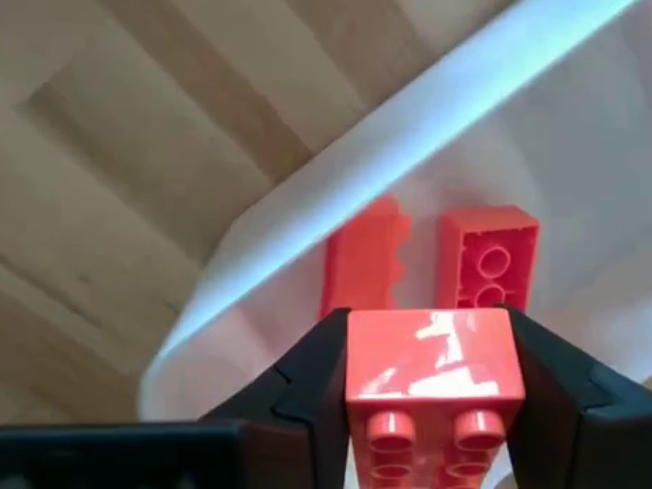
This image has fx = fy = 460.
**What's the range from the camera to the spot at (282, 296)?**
7.5 inches

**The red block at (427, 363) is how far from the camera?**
3.2 inches

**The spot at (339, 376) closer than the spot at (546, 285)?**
yes

